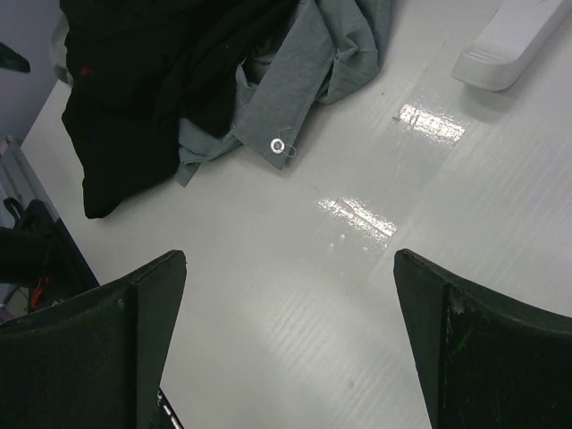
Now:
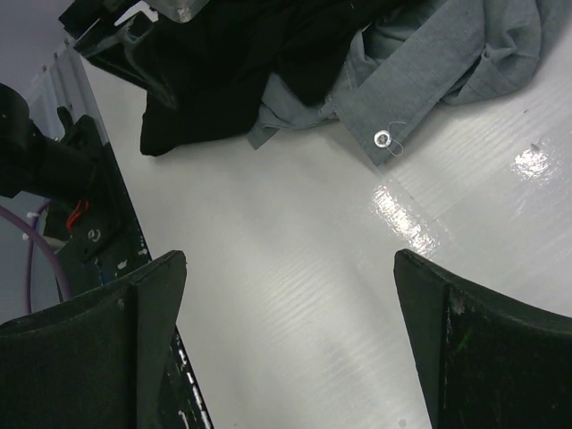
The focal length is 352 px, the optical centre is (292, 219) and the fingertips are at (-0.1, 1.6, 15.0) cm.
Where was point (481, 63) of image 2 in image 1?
[334, 64]
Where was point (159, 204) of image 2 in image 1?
[113, 258]
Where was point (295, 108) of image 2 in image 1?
[207, 142]
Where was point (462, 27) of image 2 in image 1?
[311, 41]
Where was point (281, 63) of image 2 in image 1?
[184, 106]
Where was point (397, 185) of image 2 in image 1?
[301, 181]
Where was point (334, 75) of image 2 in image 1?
[231, 106]
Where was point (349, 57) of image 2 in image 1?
[238, 88]
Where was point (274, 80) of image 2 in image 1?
[184, 124]
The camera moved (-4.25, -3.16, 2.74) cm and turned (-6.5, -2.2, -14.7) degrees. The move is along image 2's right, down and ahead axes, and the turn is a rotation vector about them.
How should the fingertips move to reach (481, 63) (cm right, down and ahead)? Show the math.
Same point in image 1: (334, 64)
Lens distortion: small
With the camera's turn undone = (334, 64) rotated by (6.5, 2.2, 14.7) degrees = (396, 32)
Shift in x = 396 − 481 = -85 px
Pixels from centre = 396 − 292 = 104 px
Depth = (focal length × move right − pixels from centre × move ahead) / shift = (352 × (-4.25) − 104 × 2.74) / (-85) = (-1496 − 284.96) / (-85) = -1780.96 / (-85) = 21.0 cm
Right of the camera ≈ 11.5 cm
Down from the camera ≈ -9.4 cm
Offset = (right, down, depth) − fingertips = (11.5, -9.4, 21.0) − (-0.1, 1.6, 15.0) = (11.6, -11.0, 6.0) cm
Between the fingers? no
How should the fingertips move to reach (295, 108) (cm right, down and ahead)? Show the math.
Same point in image 1: (207, 142)
Lens distortion: small
With the camera's turn undone = (207, 142) rotated by (6.5, 2.2, 14.7) degrees = (246, 82)
Shift in x = 246 − 295 = -49 px
Pixels from centre = 246 − 292 = -46 px
Depth = (focal length × move right − pixels from centre × move ahead) / shift = (352 × (-4.25) − (-46) × 2.74) / (-49) = (-1496 − (-126.04)) / (-49) = -1369.96 / (-49) = 28.0 cm
Right of the camera = (x − centre x) × depth / focal length = (295 − 292) × 28.0 / 352 = 0.2 cm
Down from the camera = (y − centre y) × depth / focal length = (108 − 219) × 28.0 / 352 = -8.8 cm
Offset = (right, down, depth) − fingertips = (0.2, -8.8, 28.0) − (-0.1, 1.6, 15.0) = (0.3, -10.4, 13.0) cm
Between the fingers? no
